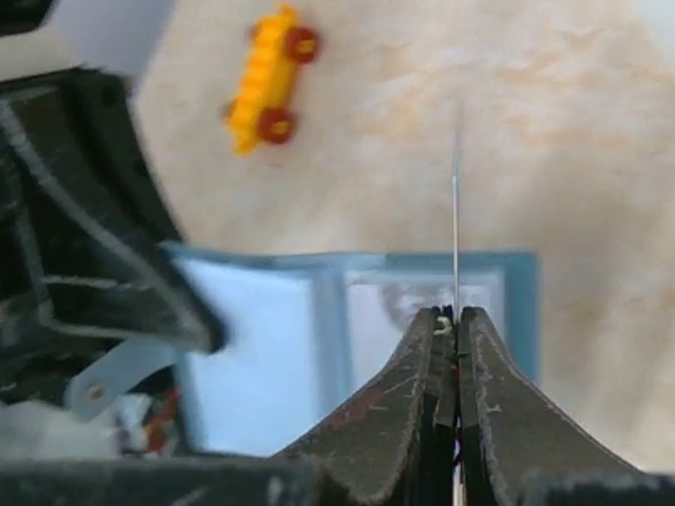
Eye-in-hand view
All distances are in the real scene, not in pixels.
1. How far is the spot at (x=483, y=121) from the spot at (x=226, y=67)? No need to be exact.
30cm
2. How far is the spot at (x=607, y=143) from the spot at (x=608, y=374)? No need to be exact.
12cm
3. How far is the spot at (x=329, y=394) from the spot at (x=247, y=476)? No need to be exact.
26cm
